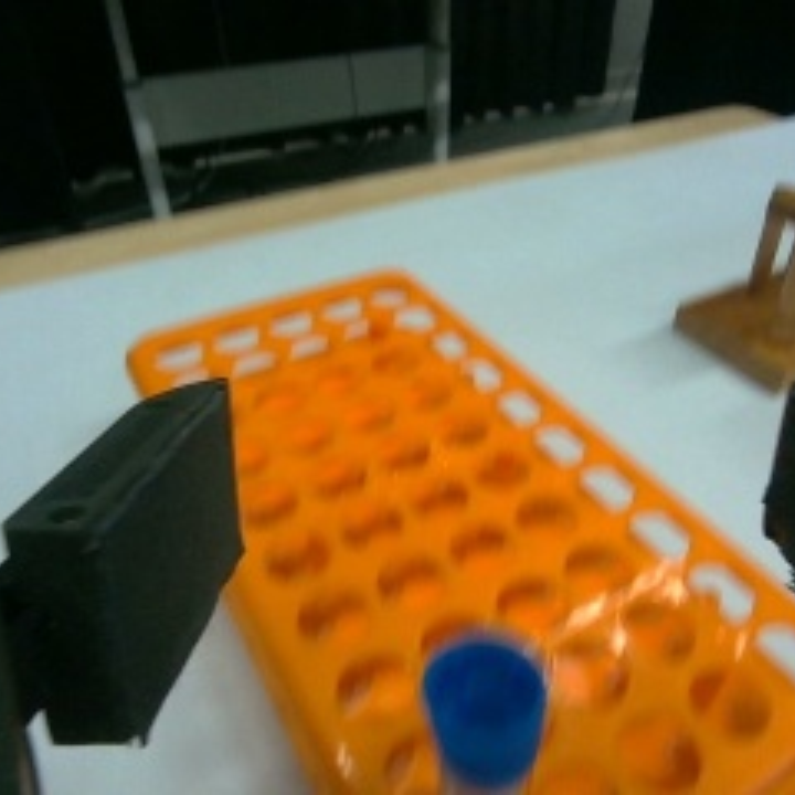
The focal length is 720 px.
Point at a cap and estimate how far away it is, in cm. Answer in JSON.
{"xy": [485, 707], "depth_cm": 9.4}
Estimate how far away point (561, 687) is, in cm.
16.7
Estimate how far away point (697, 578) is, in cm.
20.9
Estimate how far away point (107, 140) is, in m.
2.022
